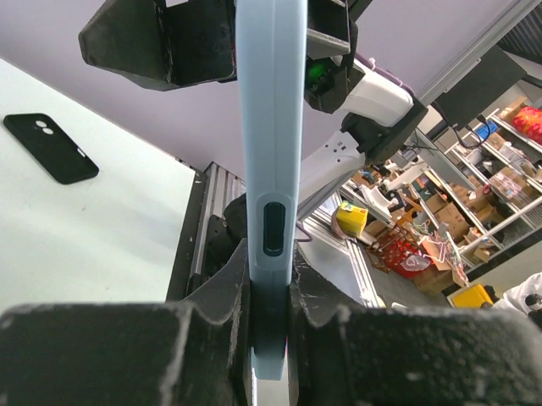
Comparing the point at (x=389, y=190) and the point at (x=69, y=98), the smaller distance from the camera belongs to the point at (x=69, y=98).
For the point at (x=179, y=64) versus the point at (x=512, y=205), closer to the camera is the point at (x=179, y=64).
Looking at the point at (x=272, y=155) and the point at (x=482, y=200), the one further back is the point at (x=482, y=200).
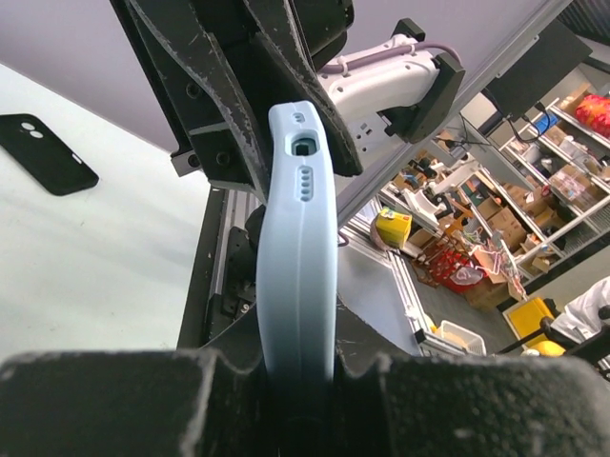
Comparing the point at (x=568, y=65) and the point at (x=125, y=333), the smaller distance from the camera belongs to the point at (x=125, y=333).
For the point at (x=280, y=199) versus the point at (x=555, y=120), closer to the camera is the point at (x=280, y=199).
Looking at the point at (x=474, y=289) and the point at (x=81, y=238), the one further back is the point at (x=474, y=289).
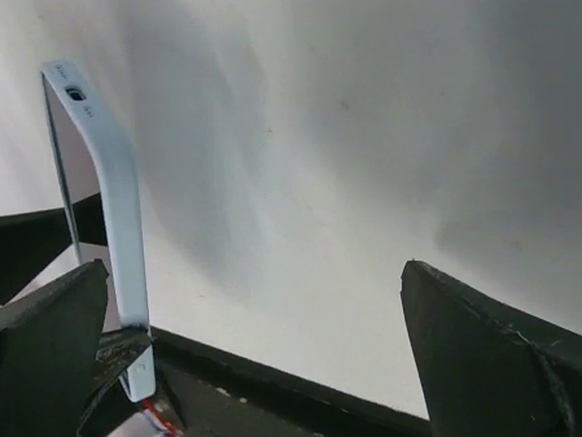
Comparing the point at (x=498, y=304) and the point at (x=574, y=276), the smaller distance from the camera belongs to the point at (x=498, y=304).
For the point at (x=140, y=344) versus the point at (x=408, y=280), closer to the camera is the point at (x=408, y=280).
Looking at the point at (x=403, y=244) and the point at (x=20, y=420), the one further back is the point at (x=403, y=244).
